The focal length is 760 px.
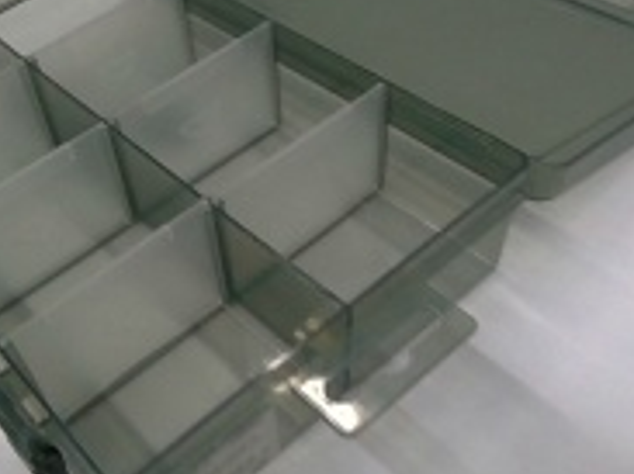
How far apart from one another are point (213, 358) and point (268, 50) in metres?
0.10

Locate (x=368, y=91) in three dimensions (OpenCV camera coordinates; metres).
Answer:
(0.013, -0.040, 0.217)

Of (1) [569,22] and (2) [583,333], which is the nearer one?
(2) [583,333]

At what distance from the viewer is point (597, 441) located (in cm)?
19.0

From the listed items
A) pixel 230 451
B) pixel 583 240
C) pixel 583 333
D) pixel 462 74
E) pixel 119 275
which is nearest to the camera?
pixel 230 451

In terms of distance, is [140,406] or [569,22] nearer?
[140,406]

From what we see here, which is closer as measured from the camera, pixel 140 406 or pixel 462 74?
pixel 140 406

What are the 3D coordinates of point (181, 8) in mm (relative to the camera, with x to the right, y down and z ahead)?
(-49, -82, 276)

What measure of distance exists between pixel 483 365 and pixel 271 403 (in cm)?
7.2

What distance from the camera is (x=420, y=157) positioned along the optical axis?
22.8 cm

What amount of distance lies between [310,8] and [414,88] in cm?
6.6

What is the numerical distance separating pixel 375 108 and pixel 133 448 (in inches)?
4.55

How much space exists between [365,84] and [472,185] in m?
0.04

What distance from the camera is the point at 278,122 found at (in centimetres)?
27.2

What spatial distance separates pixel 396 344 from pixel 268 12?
19.3cm

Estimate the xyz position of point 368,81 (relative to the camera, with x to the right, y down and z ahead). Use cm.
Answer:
(1.4, -4.4, 22.4)

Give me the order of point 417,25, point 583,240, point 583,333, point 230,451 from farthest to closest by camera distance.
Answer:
point 417,25 > point 583,240 > point 583,333 > point 230,451

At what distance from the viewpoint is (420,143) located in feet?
0.73

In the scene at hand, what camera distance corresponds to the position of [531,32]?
301mm

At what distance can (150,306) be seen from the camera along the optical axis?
0.635 ft

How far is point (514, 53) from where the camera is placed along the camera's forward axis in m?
0.29

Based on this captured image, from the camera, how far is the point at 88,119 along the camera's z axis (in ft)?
0.73

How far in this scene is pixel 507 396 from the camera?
0.20 meters
